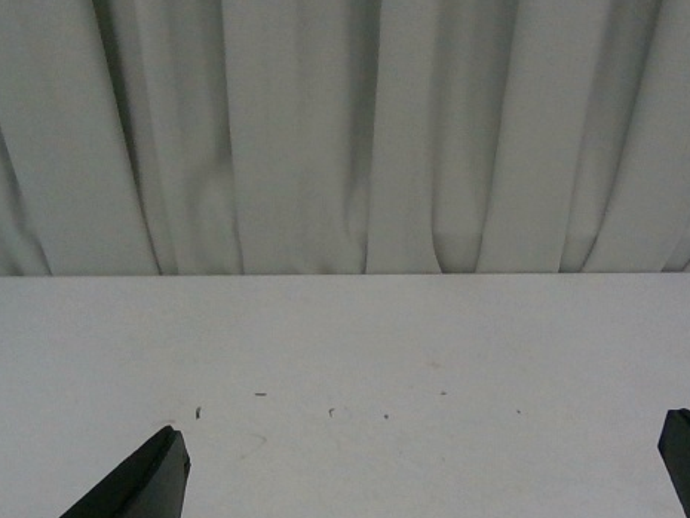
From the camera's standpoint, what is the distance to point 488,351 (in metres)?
0.560

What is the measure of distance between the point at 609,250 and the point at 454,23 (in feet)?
0.926

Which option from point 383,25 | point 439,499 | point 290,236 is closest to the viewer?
point 439,499

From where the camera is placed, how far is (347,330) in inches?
23.45

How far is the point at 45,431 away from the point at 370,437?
25.9 centimetres

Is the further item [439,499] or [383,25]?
[383,25]

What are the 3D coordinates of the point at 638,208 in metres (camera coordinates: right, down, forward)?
(0.292, -0.050, 0.586)

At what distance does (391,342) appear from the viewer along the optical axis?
0.574 metres

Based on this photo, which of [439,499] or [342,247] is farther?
[342,247]

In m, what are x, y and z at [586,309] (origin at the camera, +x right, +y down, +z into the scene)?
(0.259, 0.054, 0.626)

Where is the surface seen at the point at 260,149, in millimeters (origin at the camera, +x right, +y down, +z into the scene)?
(-79, -103, 566)

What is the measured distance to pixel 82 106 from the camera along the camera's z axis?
0.548m

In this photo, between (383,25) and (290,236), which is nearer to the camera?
(383,25)

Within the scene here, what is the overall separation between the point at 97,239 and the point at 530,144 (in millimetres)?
442

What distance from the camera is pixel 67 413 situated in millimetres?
481

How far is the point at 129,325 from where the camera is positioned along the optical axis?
0.605m

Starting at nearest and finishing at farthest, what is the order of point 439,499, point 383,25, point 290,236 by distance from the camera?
point 439,499 → point 383,25 → point 290,236

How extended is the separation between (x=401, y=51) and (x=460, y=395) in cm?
30.2

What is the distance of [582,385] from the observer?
0.507 m

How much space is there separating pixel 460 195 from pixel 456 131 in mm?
67

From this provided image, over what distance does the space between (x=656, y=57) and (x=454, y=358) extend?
0.321 m

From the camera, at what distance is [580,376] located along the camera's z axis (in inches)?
20.49

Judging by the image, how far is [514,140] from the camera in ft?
1.839
